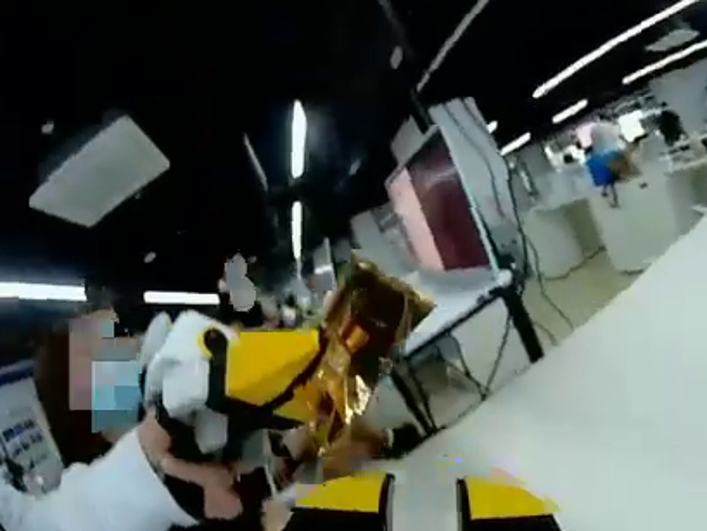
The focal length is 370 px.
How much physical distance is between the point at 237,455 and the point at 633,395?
0.374 metres

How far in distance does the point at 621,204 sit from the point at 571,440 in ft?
8.475

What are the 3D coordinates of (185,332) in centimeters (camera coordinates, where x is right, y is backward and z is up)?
(-12.0, -23.6, -4.3)

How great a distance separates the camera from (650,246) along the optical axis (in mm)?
1949

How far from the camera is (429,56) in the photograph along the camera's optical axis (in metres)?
3.516

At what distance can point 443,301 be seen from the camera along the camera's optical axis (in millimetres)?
573

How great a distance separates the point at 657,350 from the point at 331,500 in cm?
43.2

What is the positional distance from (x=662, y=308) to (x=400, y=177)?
549mm

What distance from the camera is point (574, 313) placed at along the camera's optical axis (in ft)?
7.307

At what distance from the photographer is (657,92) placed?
339.6 centimetres

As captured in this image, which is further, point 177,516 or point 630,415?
point 630,415

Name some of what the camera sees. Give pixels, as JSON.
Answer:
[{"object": "white sleeve", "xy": [61, 524]}]

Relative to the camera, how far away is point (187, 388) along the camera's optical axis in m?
0.158

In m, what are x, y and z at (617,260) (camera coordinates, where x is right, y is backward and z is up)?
(2.066, -2.347, 0.094)

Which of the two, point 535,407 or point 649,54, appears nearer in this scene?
point 535,407

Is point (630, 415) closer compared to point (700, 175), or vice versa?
point (630, 415)

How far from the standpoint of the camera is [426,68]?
3.734m

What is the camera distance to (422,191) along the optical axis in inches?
25.37
